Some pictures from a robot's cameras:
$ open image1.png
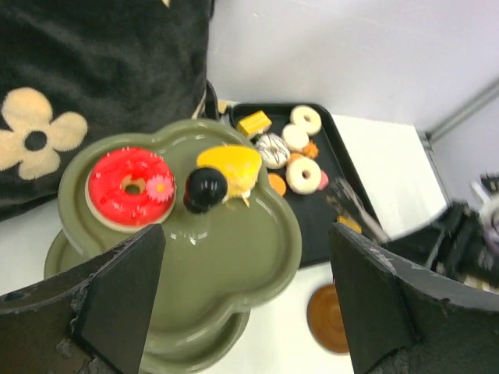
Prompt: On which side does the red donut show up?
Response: left

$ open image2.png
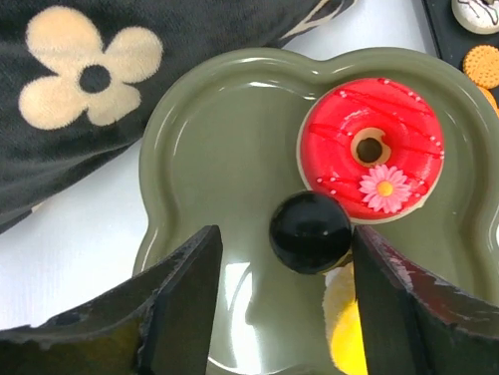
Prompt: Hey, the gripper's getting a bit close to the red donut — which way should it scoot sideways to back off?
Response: left

